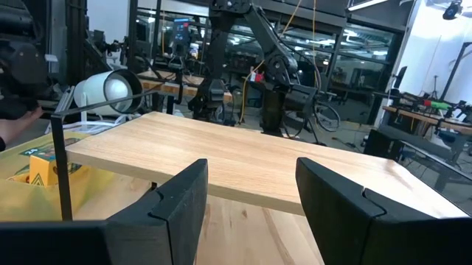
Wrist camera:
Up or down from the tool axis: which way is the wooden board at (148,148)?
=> down
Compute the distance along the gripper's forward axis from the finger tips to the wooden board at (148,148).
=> roughly 14.9 cm
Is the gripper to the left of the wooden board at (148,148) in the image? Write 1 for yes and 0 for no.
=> 0
